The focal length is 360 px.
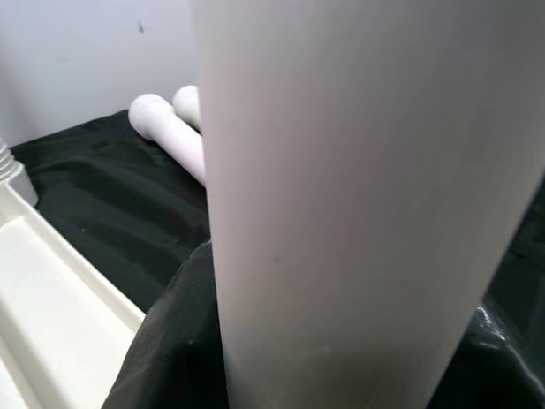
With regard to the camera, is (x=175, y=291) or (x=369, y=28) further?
(x=175, y=291)

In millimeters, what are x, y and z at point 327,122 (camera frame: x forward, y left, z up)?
(44, -7, 10)

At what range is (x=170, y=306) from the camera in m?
0.062

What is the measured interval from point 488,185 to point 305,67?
2.8 cm

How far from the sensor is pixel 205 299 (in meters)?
0.062

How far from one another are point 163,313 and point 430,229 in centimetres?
4.5

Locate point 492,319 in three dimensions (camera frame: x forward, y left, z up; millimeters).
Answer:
(61, -38, -20)

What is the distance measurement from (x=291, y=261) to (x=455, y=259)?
0.077 ft

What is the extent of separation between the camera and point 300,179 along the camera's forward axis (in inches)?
1.88

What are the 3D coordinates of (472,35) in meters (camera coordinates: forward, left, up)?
(0.039, -0.022, 0.019)

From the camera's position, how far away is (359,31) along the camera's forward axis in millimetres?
40

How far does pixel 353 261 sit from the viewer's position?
51 millimetres

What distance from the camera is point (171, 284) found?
0.227 feet

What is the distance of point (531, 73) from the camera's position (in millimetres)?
40

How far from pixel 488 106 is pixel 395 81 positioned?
12 millimetres

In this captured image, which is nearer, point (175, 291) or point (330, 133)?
point (330, 133)

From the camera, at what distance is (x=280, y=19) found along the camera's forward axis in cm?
4.2

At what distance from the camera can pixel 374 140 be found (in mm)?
44

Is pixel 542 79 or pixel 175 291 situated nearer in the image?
pixel 542 79
